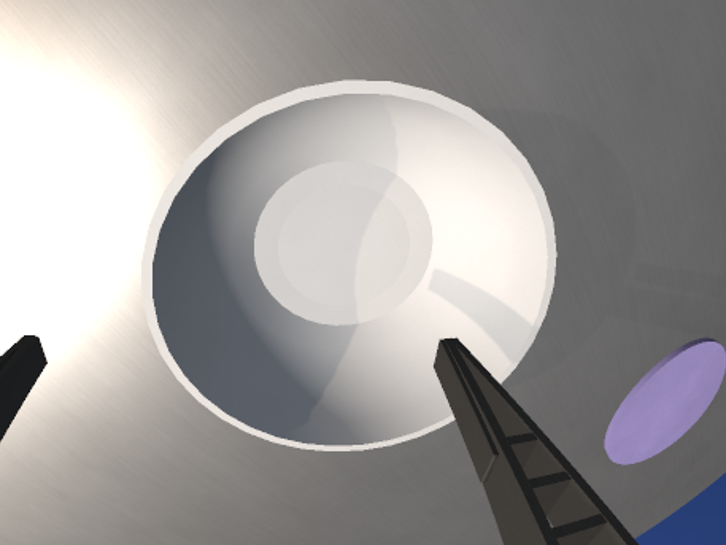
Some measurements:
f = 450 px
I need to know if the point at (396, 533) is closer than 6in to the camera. no
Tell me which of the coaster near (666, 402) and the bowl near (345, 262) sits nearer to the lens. the bowl
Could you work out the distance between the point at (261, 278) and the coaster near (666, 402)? about 10.0in
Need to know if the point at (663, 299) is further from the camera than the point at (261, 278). yes
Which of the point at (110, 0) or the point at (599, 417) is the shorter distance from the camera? the point at (110, 0)
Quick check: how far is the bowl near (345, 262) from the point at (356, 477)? about 5.0in
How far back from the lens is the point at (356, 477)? about 8.6in
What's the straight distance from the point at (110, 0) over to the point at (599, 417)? about 11.8in
